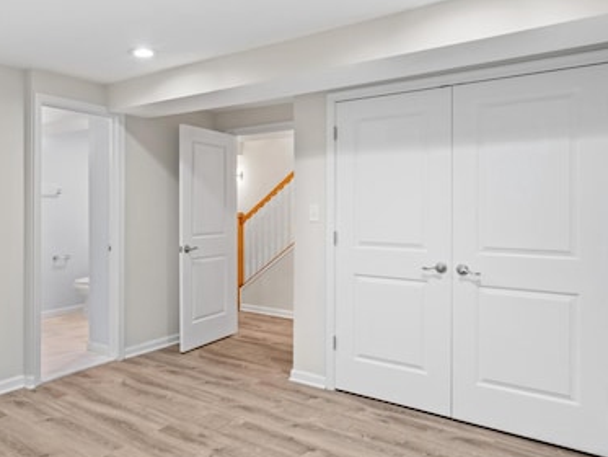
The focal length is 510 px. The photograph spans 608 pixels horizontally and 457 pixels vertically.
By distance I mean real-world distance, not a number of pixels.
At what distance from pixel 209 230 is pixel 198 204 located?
0.97ft

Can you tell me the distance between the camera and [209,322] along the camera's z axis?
15.6 feet

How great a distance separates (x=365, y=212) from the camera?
3559 mm

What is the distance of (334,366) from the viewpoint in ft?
12.2

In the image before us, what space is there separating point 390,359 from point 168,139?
2.70m

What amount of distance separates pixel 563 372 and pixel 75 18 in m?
3.23

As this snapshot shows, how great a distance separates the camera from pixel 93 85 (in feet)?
12.5

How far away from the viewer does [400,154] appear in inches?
135

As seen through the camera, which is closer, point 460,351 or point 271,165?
point 460,351

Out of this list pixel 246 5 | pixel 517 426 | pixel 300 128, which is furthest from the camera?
pixel 300 128

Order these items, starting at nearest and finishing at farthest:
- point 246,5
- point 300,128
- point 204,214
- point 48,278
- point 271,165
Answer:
point 246,5 < point 300,128 < point 204,214 < point 48,278 < point 271,165

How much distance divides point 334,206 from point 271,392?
4.52 ft

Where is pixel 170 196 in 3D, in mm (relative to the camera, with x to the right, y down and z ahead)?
(-1268, -301, 4631)

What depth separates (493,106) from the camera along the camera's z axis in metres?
3.13

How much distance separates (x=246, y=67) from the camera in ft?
10.5

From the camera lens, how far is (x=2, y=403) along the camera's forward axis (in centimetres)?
313

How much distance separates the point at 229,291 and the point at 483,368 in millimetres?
2530

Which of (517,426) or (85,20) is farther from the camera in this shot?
(517,426)

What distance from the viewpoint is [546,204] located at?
118 inches

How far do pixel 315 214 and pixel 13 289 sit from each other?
88.7 inches

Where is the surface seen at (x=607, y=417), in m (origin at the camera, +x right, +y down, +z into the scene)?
(1.49, 0.94, 2.90)

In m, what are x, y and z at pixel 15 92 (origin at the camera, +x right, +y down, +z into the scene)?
(-2.08, -0.98, 3.32)

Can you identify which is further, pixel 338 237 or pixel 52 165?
pixel 52 165
